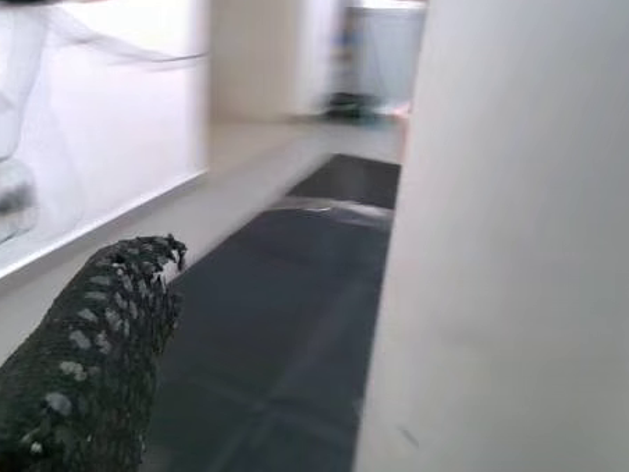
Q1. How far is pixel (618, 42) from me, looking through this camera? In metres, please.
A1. ~0.062 m

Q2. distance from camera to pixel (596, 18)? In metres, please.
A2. ~0.062 m

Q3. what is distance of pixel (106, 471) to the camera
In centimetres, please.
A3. ~6.3 cm

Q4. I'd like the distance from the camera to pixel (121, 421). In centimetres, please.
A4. ~6.6 cm

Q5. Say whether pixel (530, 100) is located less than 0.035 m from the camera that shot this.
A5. no

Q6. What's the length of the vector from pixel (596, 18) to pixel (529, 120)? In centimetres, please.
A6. ~1.3 cm

